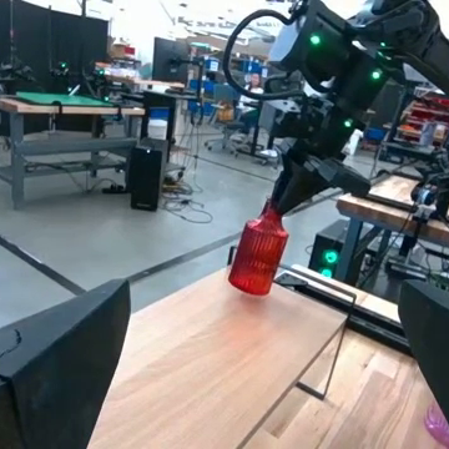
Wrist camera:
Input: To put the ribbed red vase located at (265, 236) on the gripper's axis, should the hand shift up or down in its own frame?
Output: down
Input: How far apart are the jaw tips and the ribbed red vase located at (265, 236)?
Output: 41.4cm
